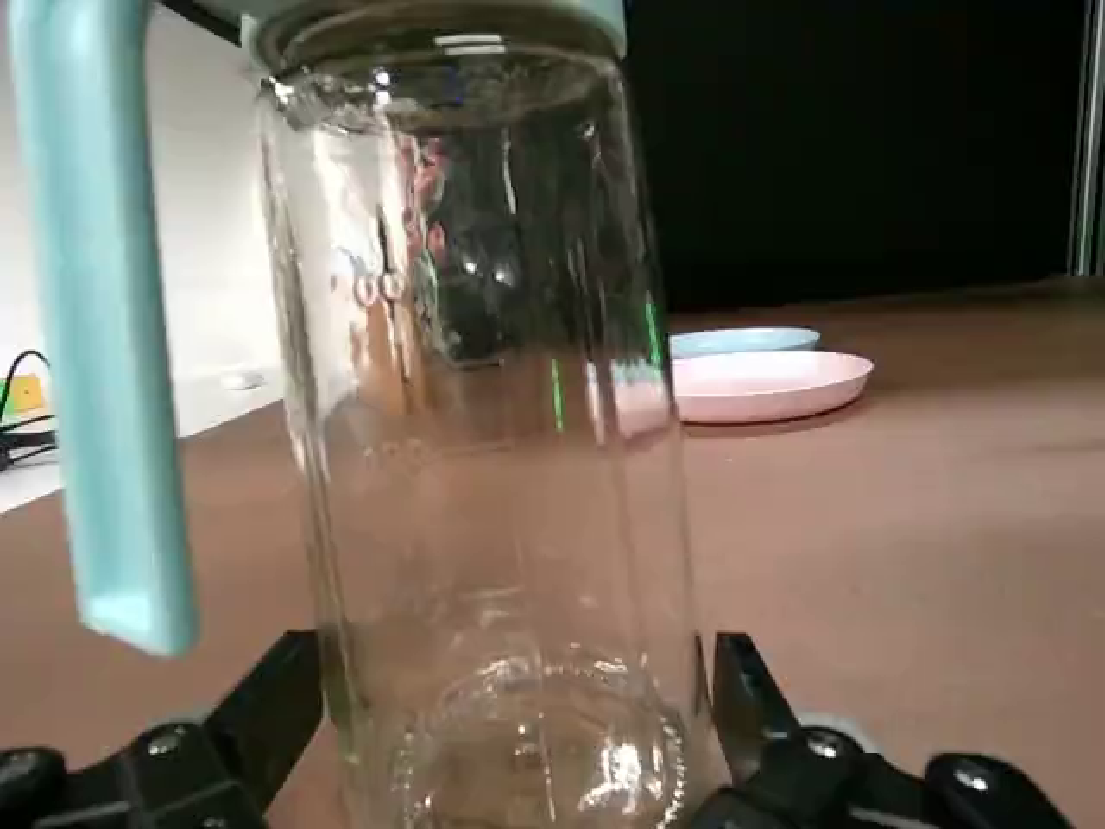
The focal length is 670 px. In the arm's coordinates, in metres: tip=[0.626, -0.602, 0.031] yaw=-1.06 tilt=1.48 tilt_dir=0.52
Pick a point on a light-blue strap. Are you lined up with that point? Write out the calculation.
Light-blue strap: at (104, 329)
Where the gripper would land, going straight down: (537, 755)
Error right in the picture ≈ -0.030 m
Error up in the picture ≈ -0.069 m (measured parallel to the ground, though from here the point appears above the landing spot)
Picture right, in the arm's axes = (cos(yaw), sin(yaw)) = (cos(-1.06), sin(-1.06)) = (0.489, -0.872)
Picture up, in the arm's axes = (-sin(yaw), cos(yaw)) = (0.872, 0.489)
Move = error right * picture right + error up * picture up = -0.030 * (0.489, -0.872) + (-0.069) * (0.872, 0.489) = (-0.075, -0.008) m
Target = tip + move = (0.626, -0.602) + (-0.075, -0.008) = (0.551, -0.610) m
Distance to move = sqrt((-0.075)^2 + (-0.008)^2) = 0.075 m
Lined up (within 0.02 m)? 0.075 >= 0.02, so no
